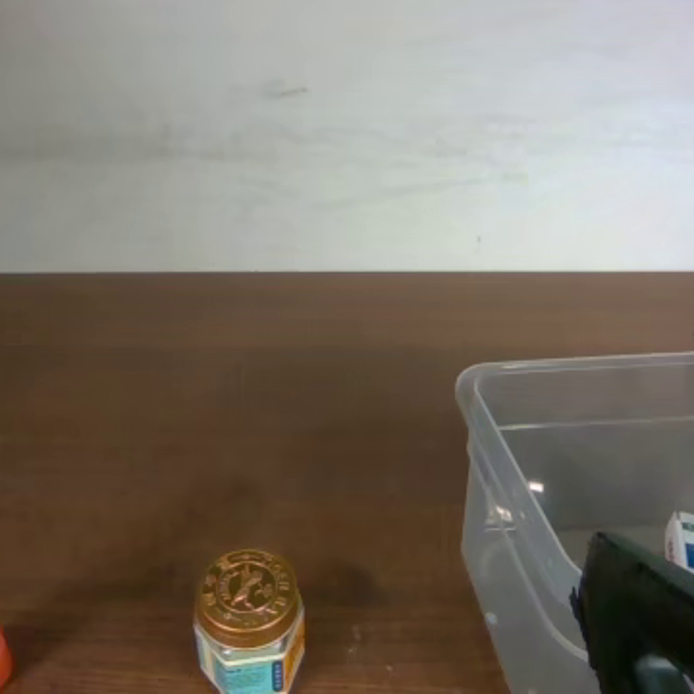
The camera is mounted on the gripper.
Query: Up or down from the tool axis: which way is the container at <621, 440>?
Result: Move down.
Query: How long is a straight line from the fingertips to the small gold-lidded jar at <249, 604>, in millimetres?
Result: About 156mm from the small gold-lidded jar at <249, 604>.
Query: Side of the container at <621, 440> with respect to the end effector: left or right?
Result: Easy: right.
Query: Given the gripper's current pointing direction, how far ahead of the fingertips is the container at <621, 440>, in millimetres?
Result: 192mm or so.
